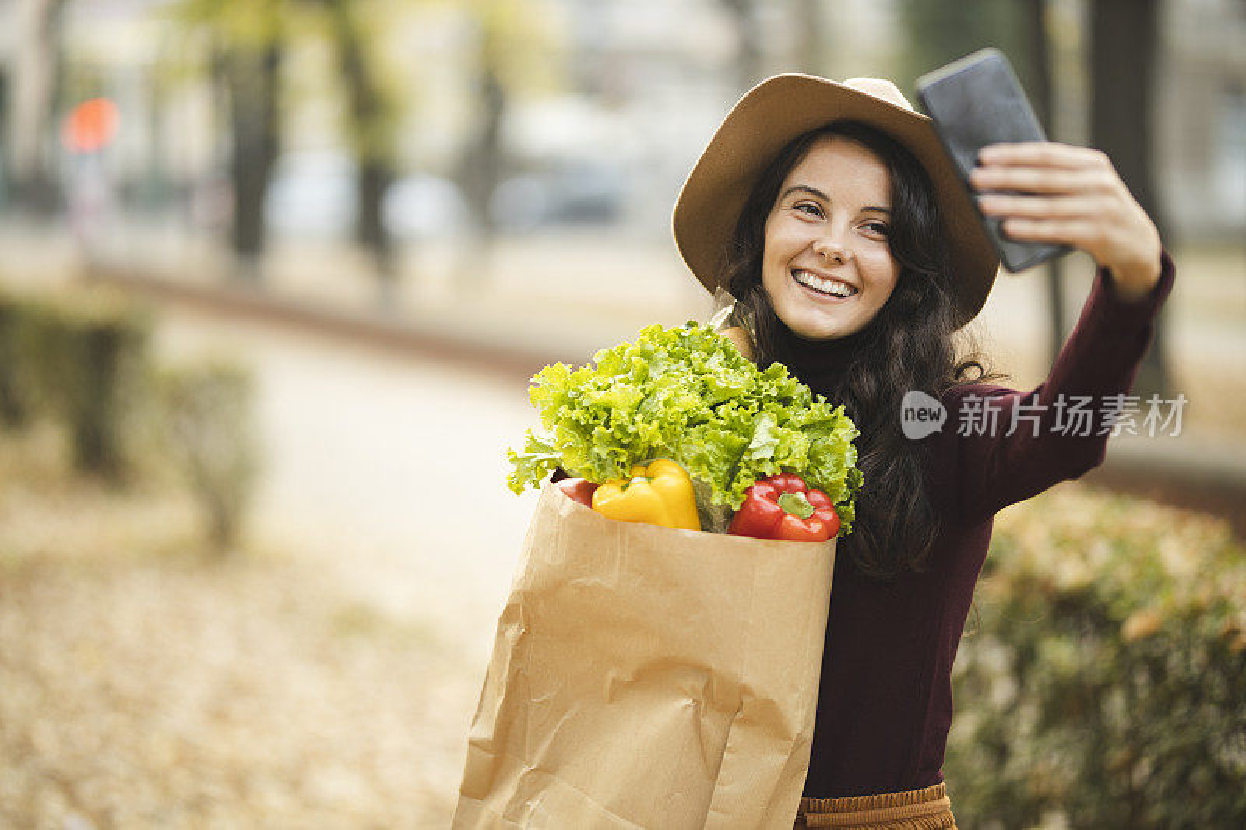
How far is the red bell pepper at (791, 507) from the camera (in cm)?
190.7
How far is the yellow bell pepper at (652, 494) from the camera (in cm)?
190.8
